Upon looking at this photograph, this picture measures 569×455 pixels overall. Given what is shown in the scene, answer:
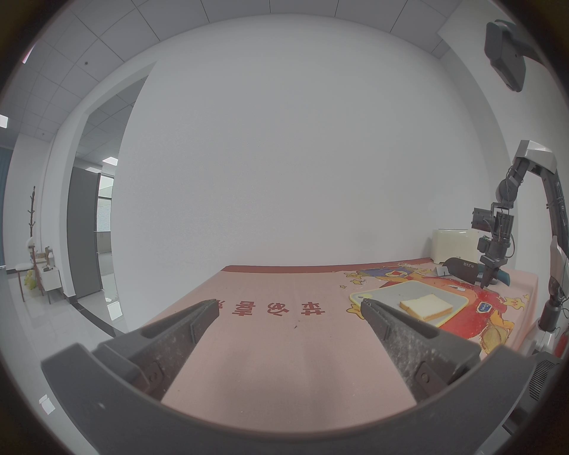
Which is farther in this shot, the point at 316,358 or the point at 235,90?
the point at 235,90

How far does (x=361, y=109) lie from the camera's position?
0.653m

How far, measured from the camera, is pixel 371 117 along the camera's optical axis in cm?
65.4

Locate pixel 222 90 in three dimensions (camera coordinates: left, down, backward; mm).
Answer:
(329, -731, -620)

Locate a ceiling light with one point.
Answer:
[110, 161]

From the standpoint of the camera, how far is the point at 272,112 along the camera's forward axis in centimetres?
64.7

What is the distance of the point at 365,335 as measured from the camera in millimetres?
200

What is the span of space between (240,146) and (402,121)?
918mm

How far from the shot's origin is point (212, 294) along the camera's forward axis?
35.6cm

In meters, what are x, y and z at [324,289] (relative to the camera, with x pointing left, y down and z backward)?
(-0.111, 0.171, -0.403)

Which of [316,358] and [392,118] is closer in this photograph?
[316,358]

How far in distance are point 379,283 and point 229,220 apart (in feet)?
1.998

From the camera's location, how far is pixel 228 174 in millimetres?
653

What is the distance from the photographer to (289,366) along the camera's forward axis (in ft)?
0.506

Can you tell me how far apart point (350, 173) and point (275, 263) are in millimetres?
522

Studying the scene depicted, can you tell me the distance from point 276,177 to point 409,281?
2.071 ft

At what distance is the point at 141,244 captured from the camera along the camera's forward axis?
0.648 meters
